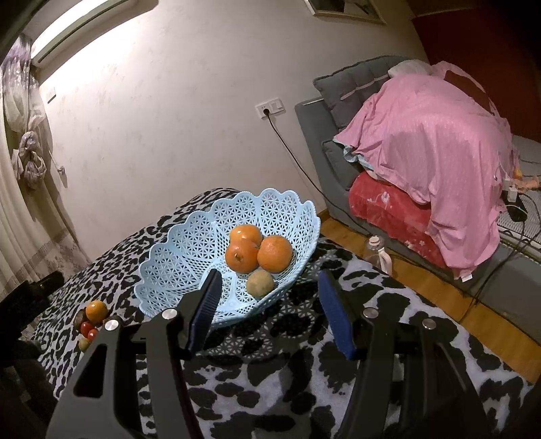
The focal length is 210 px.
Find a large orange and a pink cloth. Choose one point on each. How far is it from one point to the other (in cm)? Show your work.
Large orange: at (275, 255), depth: about 20.2 cm
Pink cloth: at (423, 134), depth: about 59.0 cm
Gap across the image: about 70.4 cm
Depth gap = 59.0 - 20.2 = 38.8 cm
Total distance = sqrt(gap across the image^2 + depth gap^2) = sqrt(70.4^2 + 38.8^2) = 80.4 cm
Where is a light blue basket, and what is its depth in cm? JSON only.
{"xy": [179, 264], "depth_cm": 26.1}
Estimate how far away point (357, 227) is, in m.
1.259
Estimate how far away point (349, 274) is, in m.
0.186
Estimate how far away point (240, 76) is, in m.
1.050
